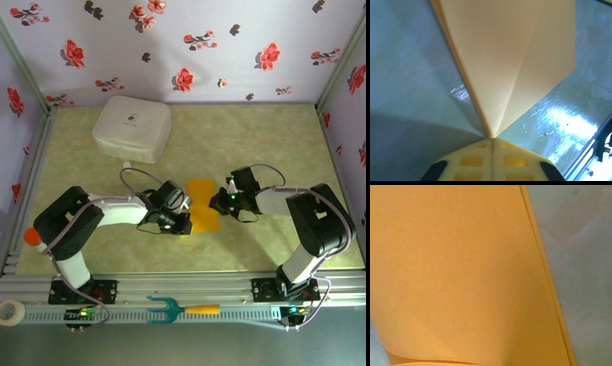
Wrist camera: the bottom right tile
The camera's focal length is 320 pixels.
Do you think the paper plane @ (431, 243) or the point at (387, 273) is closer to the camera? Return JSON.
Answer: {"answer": "paper plane @ (431, 243)"}
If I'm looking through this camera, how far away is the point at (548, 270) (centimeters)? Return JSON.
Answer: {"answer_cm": 6.9}
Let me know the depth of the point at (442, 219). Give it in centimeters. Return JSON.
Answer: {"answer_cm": 8.9}
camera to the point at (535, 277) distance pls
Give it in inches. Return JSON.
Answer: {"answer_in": 2.8}
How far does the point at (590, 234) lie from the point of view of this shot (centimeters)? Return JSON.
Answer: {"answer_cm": 6.0}
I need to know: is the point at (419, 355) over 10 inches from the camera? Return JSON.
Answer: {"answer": false}
